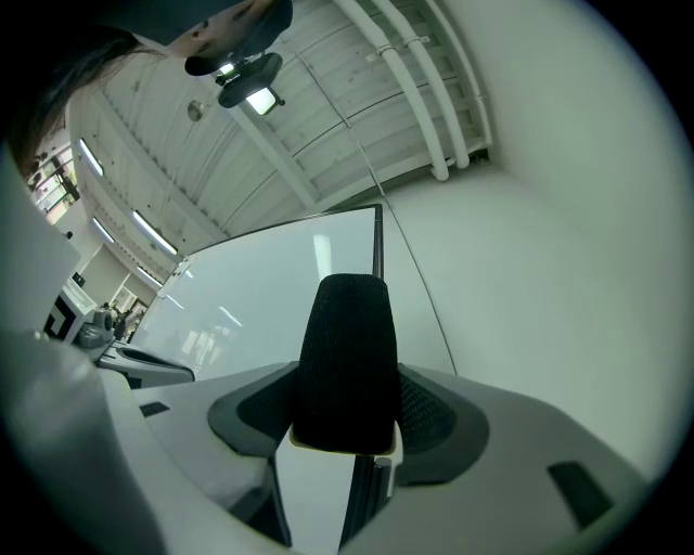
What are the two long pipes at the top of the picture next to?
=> The two pipes are next to the ceiling.
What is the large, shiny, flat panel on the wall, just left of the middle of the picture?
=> A whiteboard
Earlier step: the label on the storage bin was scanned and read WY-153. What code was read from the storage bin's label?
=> The storage bin's label read WY-153.
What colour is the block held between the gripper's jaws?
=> Black
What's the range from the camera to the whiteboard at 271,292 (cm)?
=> about 35.3 cm
